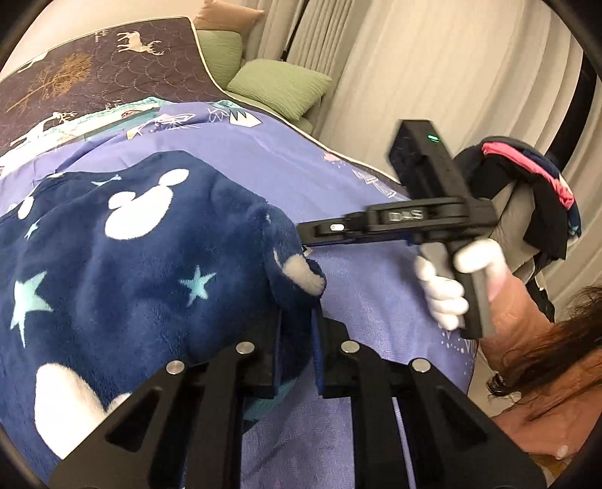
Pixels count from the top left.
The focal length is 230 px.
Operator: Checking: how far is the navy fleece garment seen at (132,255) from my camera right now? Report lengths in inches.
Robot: 4.9 inches, roughly.
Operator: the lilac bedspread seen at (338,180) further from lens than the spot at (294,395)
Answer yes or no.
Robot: yes
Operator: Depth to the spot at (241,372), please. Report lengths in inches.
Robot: About 2.7 inches.
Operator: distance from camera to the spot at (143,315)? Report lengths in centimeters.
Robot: About 10.5 centimeters from the camera.
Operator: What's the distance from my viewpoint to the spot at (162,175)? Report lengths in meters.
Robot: It's roughly 0.190 meters from the lens.
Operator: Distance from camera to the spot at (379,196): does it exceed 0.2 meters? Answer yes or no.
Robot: yes
